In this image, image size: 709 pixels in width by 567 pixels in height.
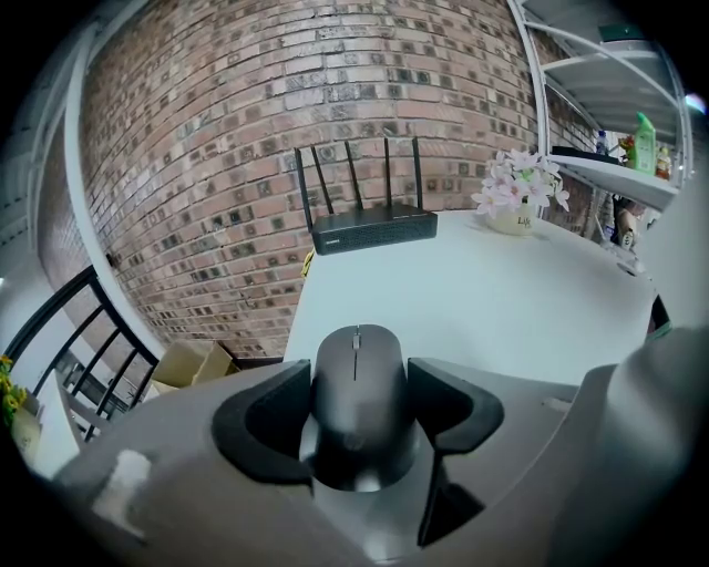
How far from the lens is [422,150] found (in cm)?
42.4

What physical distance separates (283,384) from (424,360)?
0.071 m

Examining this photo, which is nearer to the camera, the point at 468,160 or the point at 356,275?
the point at 356,275

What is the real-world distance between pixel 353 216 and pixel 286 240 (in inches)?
11.68

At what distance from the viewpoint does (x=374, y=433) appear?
0.202 ft

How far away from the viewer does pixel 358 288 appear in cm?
20.5

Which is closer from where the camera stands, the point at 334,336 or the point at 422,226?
the point at 334,336

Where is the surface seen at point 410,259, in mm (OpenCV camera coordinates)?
(81, -29, 252)

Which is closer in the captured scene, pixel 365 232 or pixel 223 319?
pixel 365 232

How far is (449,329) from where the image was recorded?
137 mm

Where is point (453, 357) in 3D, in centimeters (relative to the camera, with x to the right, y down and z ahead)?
(7.6, 6.3, 11.5)

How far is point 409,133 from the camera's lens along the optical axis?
396 millimetres

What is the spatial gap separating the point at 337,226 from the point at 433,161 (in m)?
0.420

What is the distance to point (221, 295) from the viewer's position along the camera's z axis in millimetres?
614

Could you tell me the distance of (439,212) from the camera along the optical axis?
19.65 inches

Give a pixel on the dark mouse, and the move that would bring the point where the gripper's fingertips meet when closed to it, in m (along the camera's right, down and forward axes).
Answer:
[357,383], offset (-0.008, 0.004, -0.029)

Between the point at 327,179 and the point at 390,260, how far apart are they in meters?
0.360

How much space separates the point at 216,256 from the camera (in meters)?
0.527

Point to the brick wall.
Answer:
(222, 133)
